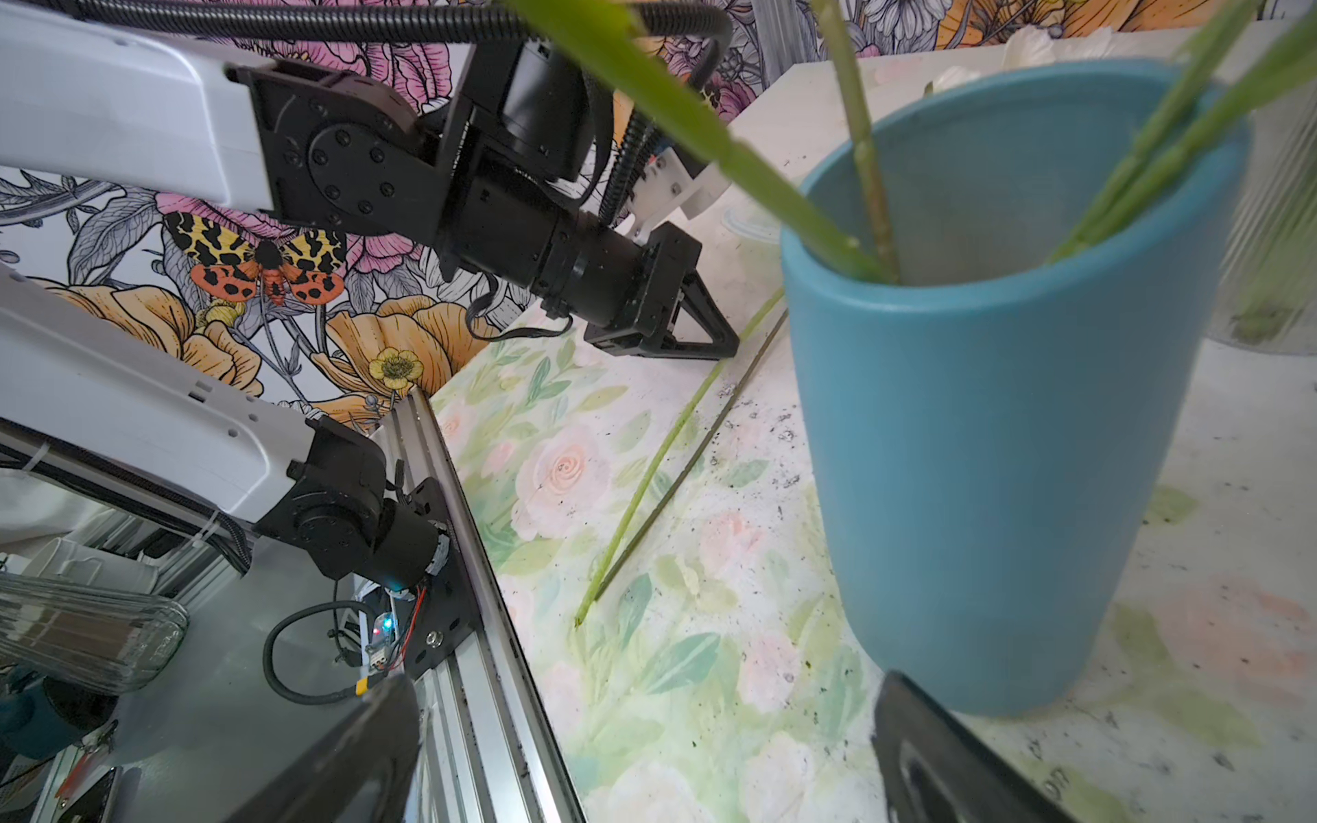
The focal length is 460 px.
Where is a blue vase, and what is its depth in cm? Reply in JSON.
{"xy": [994, 384], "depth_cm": 7.8}
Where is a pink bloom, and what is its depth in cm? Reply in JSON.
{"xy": [770, 666], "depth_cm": 25.7}
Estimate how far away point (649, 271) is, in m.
0.28
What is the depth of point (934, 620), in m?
0.14
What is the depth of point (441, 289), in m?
0.62
